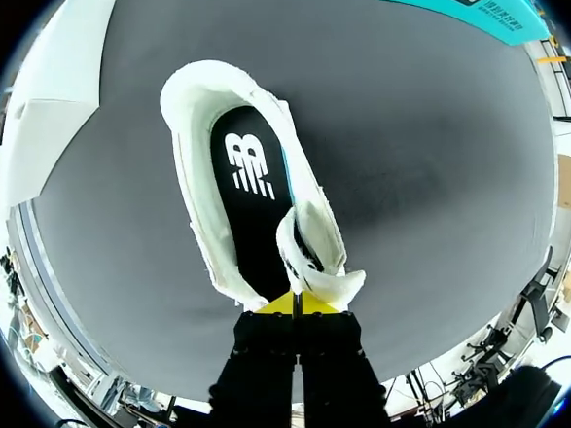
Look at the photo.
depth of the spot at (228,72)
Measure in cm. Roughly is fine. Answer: It's 8 cm away.
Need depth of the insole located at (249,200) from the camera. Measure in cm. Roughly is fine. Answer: Roughly 16 cm.
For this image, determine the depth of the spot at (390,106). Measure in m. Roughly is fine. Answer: Somewhere near 0.17 m.
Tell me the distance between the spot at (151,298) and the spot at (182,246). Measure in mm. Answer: roughly 126 mm
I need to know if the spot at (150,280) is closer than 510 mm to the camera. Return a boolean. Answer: True
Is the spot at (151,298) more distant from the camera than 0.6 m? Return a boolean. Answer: False
